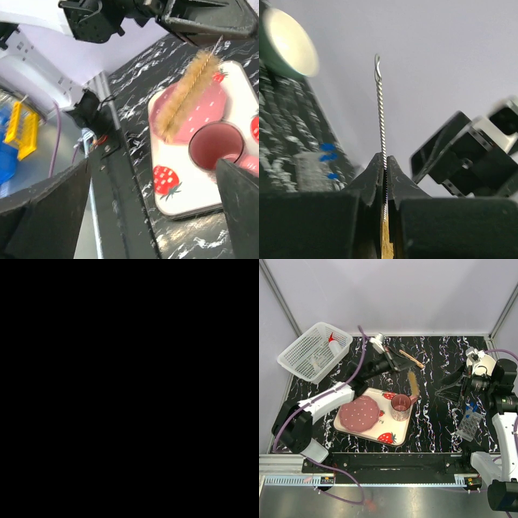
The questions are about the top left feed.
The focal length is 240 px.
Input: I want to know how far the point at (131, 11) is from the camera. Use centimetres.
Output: ~29.4 cm
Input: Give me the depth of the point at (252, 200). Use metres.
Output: ~0.089 m
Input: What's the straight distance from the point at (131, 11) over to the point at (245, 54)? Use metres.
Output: ~0.405 m
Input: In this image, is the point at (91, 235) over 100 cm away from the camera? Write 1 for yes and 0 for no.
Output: 0
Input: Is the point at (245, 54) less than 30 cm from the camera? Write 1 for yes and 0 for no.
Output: 0
